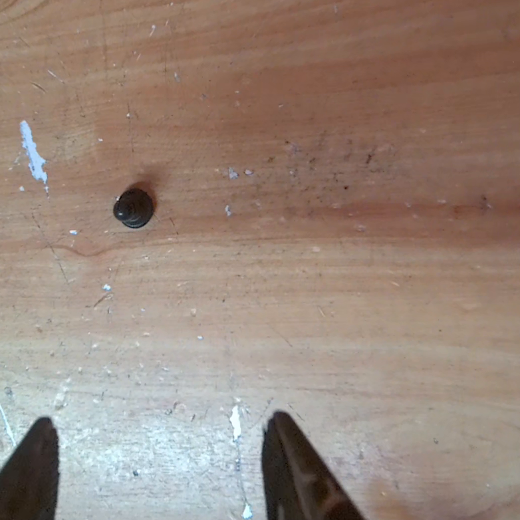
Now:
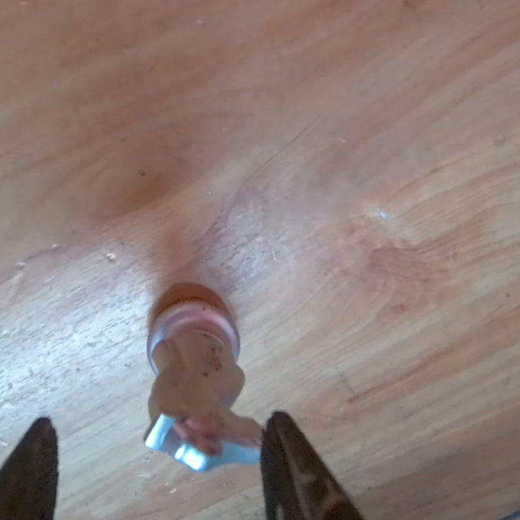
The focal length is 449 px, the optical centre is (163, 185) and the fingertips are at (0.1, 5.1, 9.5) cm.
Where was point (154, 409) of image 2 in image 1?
out of view
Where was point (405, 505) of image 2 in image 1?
out of view
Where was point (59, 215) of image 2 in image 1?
[355, 438]
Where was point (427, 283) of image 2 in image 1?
out of view
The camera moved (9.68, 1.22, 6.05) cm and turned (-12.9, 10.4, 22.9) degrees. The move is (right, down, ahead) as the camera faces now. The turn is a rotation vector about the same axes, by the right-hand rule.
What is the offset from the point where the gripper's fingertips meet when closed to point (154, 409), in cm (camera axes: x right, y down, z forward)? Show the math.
Match in image 1: out of view, so can't triangulate
Estimated depth ≈ 11.0 cm
Right of the camera ≈ -0.2 cm
Down from the camera ≈ 5.1 cm
From the fingertips = (right, down, depth) − fingertips = (-0.2, 5.1, 11.0) − (0.1, 5.1, 9.5) = (-0.3, 0.0, 1.5) cm
Is that point where the fingertips would close? maybe
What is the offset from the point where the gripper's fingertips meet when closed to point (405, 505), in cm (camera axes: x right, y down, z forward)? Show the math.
Match in image 1: out of view, so can't triangulate
Estimated depth ≈ 17.2 cm
Right of the camera ≈ 9.3 cm
Down from the camera ≈ 11.5 cm
From the fingertips = (right, down, depth) − fingertips = (9.3, 11.5, 17.2) − (0.1, 5.1, 9.5) = (9.2, 6.4, 7.7) cm
Is that point where the fingertips would close? no
